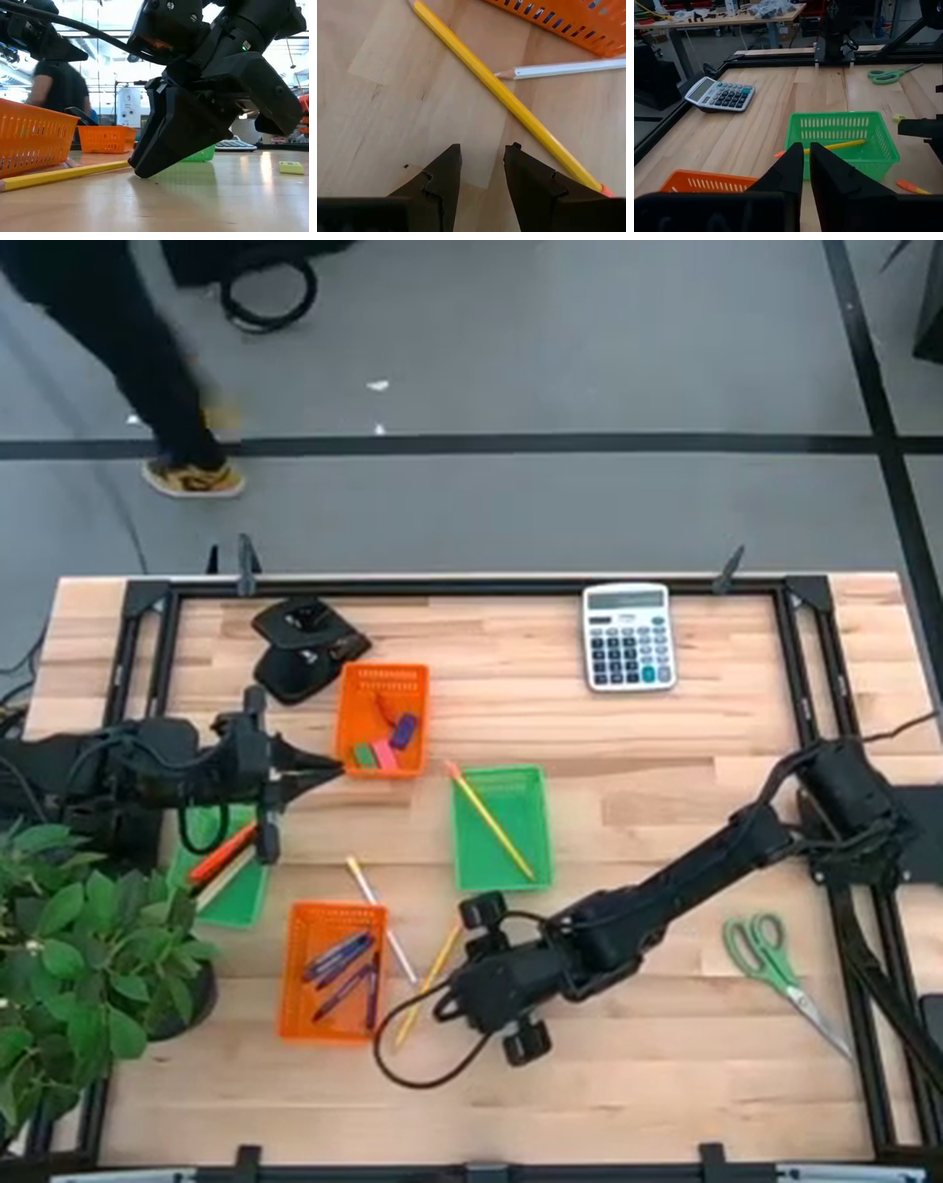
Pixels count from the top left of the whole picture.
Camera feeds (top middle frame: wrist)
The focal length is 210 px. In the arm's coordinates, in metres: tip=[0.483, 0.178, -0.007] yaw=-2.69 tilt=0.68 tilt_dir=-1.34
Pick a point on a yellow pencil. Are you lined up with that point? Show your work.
Yellow pencil: pixel (508, 100)
Spot straight below the gripper: (486, 152)
Gap right in the picture ≈ 0.013 m
Gap up in the picture ≈ 0.028 m
Picture right, in the arm's axes = (cos(yaw), sin(yaw)) = (cos(-2.69), sin(-2.69)) = (-0.900, -0.436)
Picture up, in the arm's axes = (-sin(yaw), cos(yaw)) = (0.436, -0.900)
Move = gap right × picture right + gap up × picture up = 0.013 × (-0.900, -0.436) + 0.028 × (0.436, -0.900) = (0.001, -0.031) m
New position = tip + move = (0.483, 0.178) + (0.001, -0.031) = (0.484, 0.147) m
Distance to move = √(0.001² + (-0.031)²) = 0.031 m
Lined up (within 0.02 m)? 0.031 ≥ 0.02, so no
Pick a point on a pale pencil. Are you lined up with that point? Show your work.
Pale pencil: pixel (582, 66)
Spot straight below the gripper: (486, 152)
Gap right in the picture ≈ 0.063 m
Gap up in the picture ≈ 0.054 m
Picture right, in the arm's axes = (cos(yaw), sin(yaw)) = (cos(-2.69), sin(-2.69)) = (-0.900, -0.436)
Picture up, in the arm's axes = (-sin(yaw), cos(yaw)) = (0.436, -0.900)
Move = gap right × picture right + gap up × picture up = 0.063 × (-0.900, -0.436) + 0.054 × (0.436, -0.900) = (-0.033, -0.076) m
New position = tip + move = (0.483, 0.178) + (-0.033, -0.076) = (0.450, 0.102) m
Distance to move = √((-0.033)² + (-0.076)²) = 0.083 m
Lined up (within 0.02 m)? 0.083 ≥ 0.02, so no
